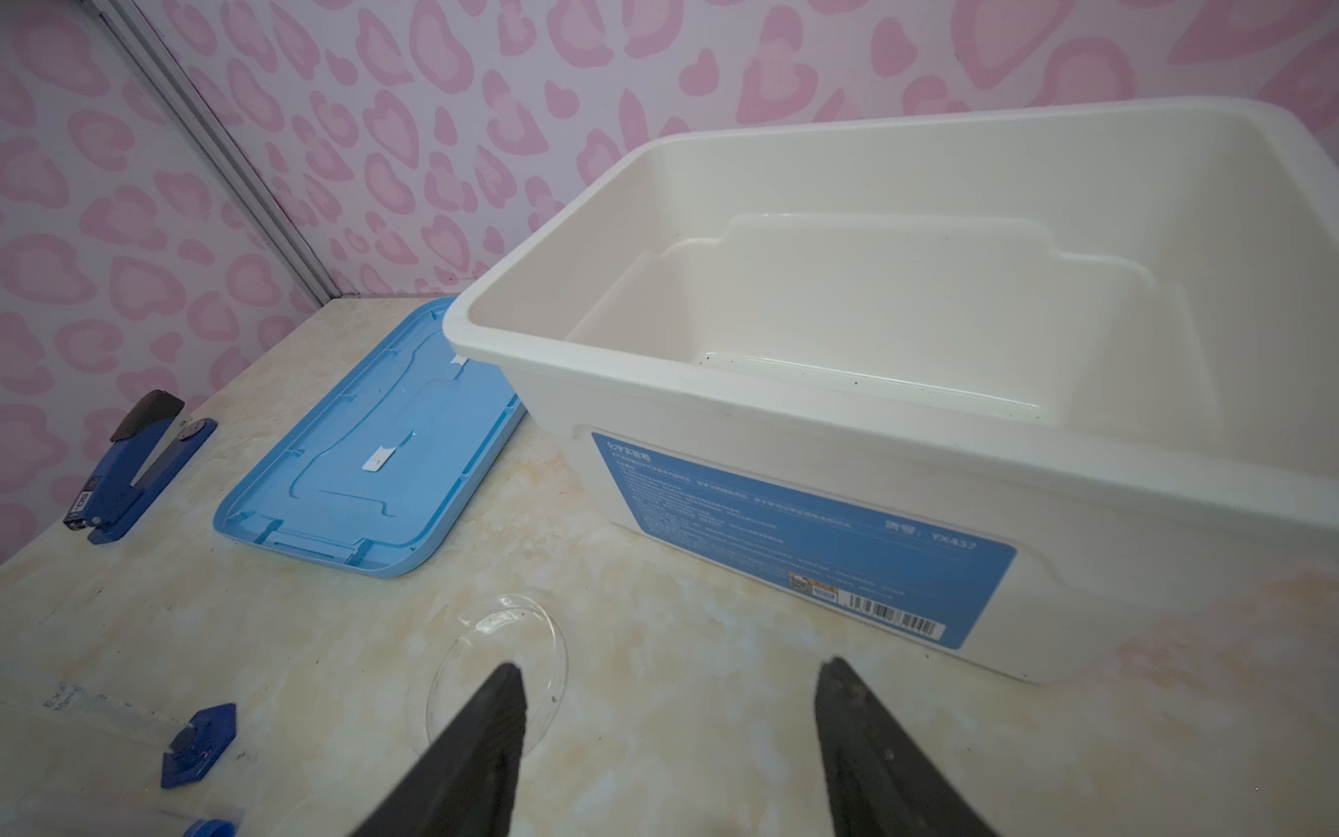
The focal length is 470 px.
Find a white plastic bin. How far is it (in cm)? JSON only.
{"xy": [796, 465], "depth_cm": 17.5}
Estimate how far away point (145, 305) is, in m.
0.595
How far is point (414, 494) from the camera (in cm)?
39.5
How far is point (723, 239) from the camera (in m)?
0.363
